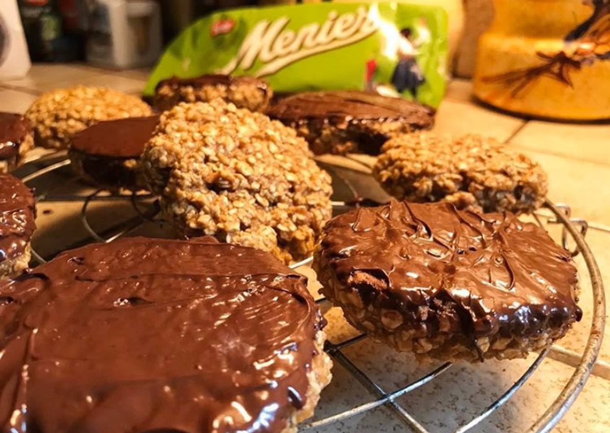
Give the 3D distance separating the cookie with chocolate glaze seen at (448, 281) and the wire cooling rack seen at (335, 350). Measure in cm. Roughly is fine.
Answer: roughly 5 cm
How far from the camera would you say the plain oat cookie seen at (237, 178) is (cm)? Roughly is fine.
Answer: roughly 32 cm
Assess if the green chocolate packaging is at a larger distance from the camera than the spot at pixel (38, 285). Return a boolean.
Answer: true
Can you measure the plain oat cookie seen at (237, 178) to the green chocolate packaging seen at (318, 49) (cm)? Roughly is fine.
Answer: roughly 21 cm
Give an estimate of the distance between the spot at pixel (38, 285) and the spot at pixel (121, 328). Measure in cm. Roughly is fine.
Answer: roughly 3 cm
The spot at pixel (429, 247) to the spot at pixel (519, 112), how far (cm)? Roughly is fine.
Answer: roughly 26 cm
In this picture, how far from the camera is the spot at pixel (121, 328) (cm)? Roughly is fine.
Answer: roughly 25 cm
